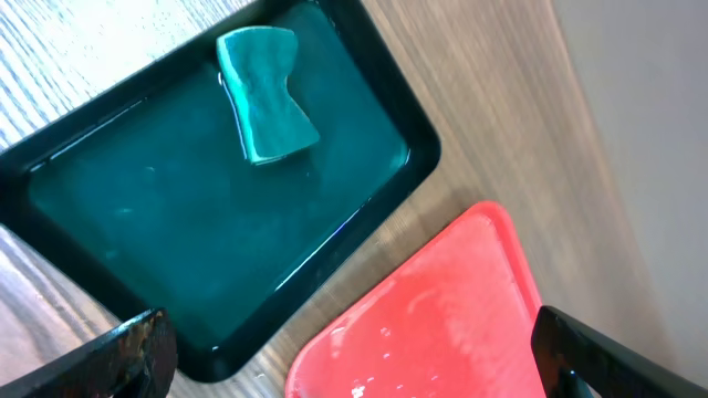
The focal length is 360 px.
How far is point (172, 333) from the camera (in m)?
0.10
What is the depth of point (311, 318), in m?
0.31
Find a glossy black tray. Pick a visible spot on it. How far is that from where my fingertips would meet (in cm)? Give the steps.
Where the fingertips would meet: at (351, 327), depth ≈ 9.5 cm
Glossy black tray: at (126, 202), depth ≈ 23.9 cm
Ahead = object depth - fingertip depth = 23.9 - 9.5 = 14.4 cm
Right of the fingertips ≈ -15.2 cm
Down from the fingertips ≈ -3.2 cm
Distance = √(ahead² + right² + down²) = √(14.4² + (-15.2)² + (-3.2)²) = 21.2 cm
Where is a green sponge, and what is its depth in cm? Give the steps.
Position in the image: (257, 50)
Edges: (251, 28), (287, 154)
Size in the image = √((287 - 251)² + (154 - 28)²) = 131 px
Real size ≈ 8.7 cm
Depth = focal length × real size / size in the image = 360 × 8.7 / 131 = 23.9 cm
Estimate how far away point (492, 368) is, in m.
0.42
